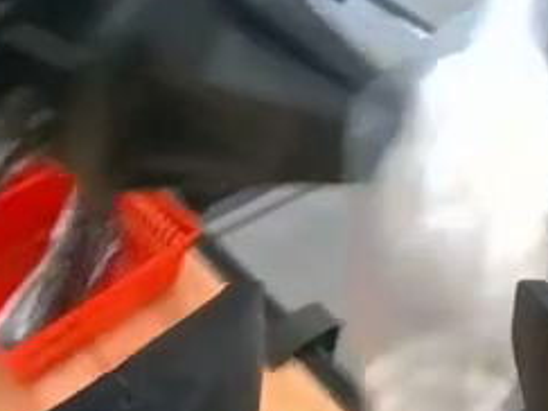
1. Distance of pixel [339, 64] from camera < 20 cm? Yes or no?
Yes.
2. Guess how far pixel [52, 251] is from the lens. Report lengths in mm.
That's 507 mm.
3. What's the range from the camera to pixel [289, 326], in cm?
Pixel [289, 326] sits about 50.5 cm away.
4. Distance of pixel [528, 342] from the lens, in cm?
9.7 cm.
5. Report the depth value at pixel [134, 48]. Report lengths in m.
Pixel [134, 48] sits about 0.137 m away.
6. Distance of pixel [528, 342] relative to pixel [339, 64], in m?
0.084 m
